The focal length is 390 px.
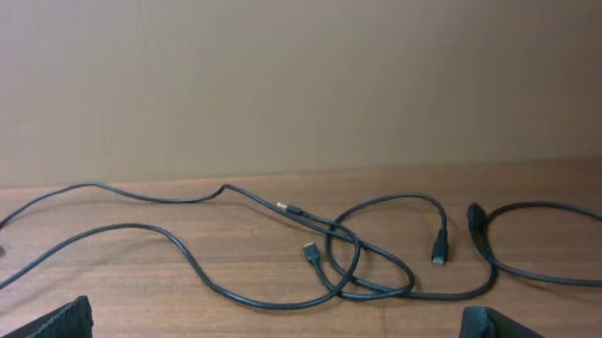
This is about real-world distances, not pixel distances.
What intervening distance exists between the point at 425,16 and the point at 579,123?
0.290 metres

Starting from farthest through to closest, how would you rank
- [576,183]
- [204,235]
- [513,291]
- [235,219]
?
[576,183] > [235,219] > [204,235] > [513,291]

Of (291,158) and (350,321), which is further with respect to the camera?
(291,158)

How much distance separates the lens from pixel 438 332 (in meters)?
0.323

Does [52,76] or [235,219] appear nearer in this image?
[235,219]

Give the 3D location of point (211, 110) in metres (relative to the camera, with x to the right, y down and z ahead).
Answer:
(-0.137, -0.089, 0.593)

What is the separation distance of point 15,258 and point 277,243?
1.047ft

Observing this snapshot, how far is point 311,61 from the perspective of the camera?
56.5 cm

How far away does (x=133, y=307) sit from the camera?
0.364 m

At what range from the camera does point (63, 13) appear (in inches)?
21.07

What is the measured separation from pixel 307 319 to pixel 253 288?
0.224ft

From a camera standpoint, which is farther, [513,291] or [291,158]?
[291,158]

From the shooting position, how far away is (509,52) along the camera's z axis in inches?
22.05

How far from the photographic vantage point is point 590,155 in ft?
2.040

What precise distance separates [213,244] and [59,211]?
27.3 cm

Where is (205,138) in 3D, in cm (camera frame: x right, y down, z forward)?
(-15.2, -4.7, 61.2)

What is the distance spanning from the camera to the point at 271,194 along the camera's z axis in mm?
571

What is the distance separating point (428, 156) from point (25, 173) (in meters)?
0.668

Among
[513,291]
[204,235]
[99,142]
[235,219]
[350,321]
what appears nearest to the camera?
[350,321]

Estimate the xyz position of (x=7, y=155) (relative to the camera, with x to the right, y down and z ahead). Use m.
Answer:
(-0.490, -0.022, 0.624)

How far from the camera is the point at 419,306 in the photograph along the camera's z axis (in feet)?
1.152

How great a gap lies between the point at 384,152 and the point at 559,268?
290 millimetres

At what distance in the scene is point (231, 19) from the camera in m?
0.540
